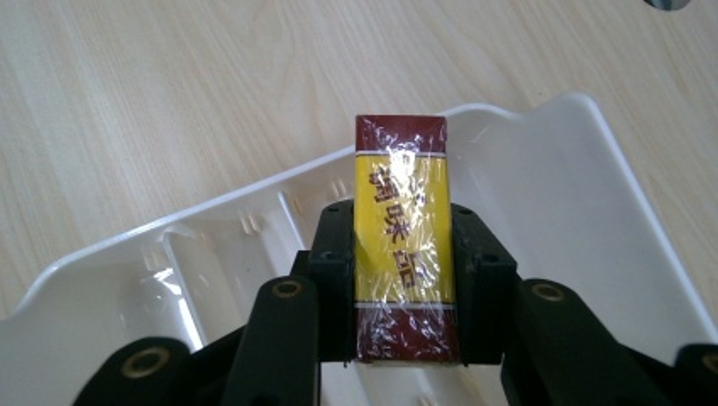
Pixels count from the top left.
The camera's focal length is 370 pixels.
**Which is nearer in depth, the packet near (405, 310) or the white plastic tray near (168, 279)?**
The packet.

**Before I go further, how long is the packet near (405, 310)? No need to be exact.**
~58 mm.

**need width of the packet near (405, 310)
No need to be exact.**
~22 mm.

